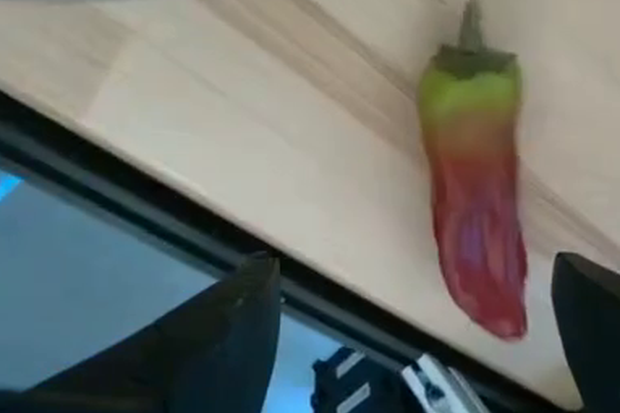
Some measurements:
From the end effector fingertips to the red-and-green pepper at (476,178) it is 75 millimetres.
